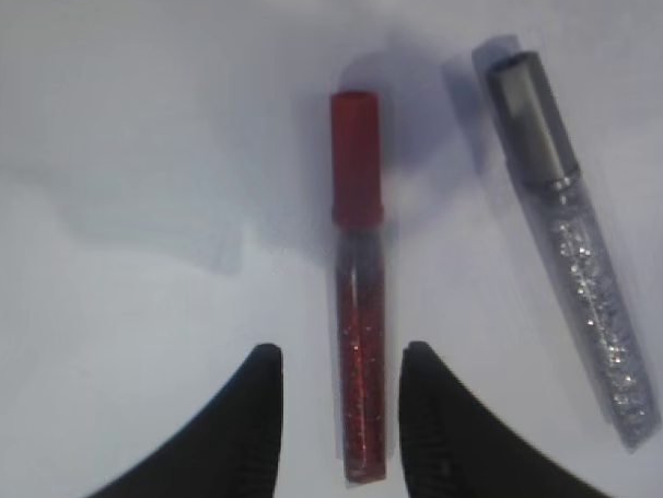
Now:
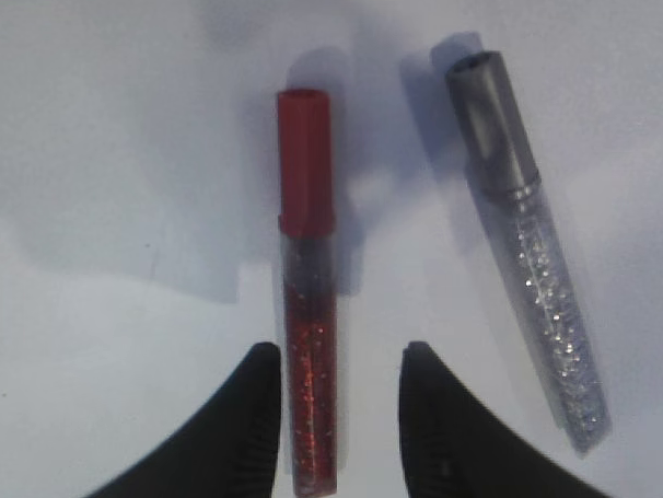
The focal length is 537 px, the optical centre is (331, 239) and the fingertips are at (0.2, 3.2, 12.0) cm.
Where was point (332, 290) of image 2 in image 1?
[381, 278]
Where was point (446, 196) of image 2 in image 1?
[489, 188]
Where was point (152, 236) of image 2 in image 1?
[214, 226]
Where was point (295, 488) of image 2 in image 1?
[347, 471]
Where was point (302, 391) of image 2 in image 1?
[353, 374]
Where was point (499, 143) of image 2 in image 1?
[538, 137]
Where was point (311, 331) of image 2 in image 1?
[360, 316]
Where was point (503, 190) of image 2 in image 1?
[543, 181]
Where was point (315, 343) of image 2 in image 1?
[365, 329]
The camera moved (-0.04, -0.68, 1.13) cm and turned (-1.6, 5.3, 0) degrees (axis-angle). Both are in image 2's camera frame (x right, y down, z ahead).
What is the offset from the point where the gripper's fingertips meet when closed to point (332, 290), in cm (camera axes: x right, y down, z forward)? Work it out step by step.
In image 1: (381, 278)
Lens distortion: small
With the camera's turn undone = (381, 278) rotated by (1.6, -5.3, 0) degrees = (331, 263)
Parallax in y = 263 − 290 = -27 px
Pixels from centre = 263 − 239 = 24 px
Depth = (focal length × move down − pixels from centre × move ahead) ÷ parallax = (537 × (-0.68) − 24 × 1.13) ÷ (-27) = (-365.16 − 27.12) ÷ (-27) = -392.28 ÷ (-27) = 14.5 cm
Right of the camera = (x − centre x) × depth ÷ focal length = (332 − 331) × 14.5 ÷ 537 = 0.0 cm
Down from the camera = (y − centre y) × depth ÷ focal length = (290 − 239) × 14.5 ÷ 537 = 1.4 cm
Offset = (right, down, depth) − fingertips = (0.0, 1.4, 14.5) − (0.2, 3.2, 12.0) = (-0.2, -1.8, 2.5) cm
Between the fingers? no
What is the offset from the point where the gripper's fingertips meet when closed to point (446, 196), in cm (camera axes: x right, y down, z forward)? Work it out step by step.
In image 1: (489, 188)
Lens distortion: small
With the camera's turn undone = (489, 188) rotated by (1.6, -5.3, 0) degrees = (437, 174)
Parallax in y = 174 − 196 = -22 px
Pixels from centre = 174 − 239 = -65 px
Depth = (focal length × move down − pixels from centre × move ahead) ÷ parallax = (537 × (-0.68) − (-65) × 1.13) ÷ (-22) = (-365.16 − (-73.45)) ÷ (-22) = -291.71 ÷ (-22) = 13.3 cm
Right of the camera = (x − centre x) × depth ÷ focal length = (446 − 331) × 13.3 ÷ 537 = 2.8 cm
Down from the camera = (y − centre y) × depth ÷ focal length = (196 − 239) × 13.3 ÷ 537 = -1.1 cm
Offset = (right, down, depth) − fingertips = (2.8, -1.1, 13.3) − (0.2, 3.2, 12.0) = (2.6, -4.3, 1.3) cm
Between the fingers? no
